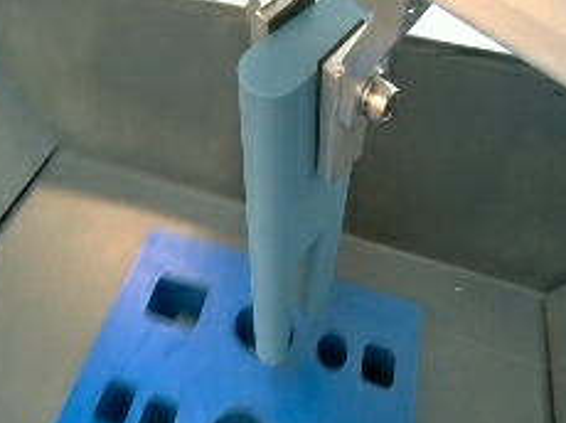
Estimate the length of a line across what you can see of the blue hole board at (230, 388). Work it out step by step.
Actual size ≈ 23.5 cm
Endpoints: (78, 379), (415, 399)
Apparent size = √((415 - 78)² + (399 - 379)²) = 338 px
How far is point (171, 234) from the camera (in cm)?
33.1
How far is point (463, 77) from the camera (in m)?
0.293
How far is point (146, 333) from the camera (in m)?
0.287
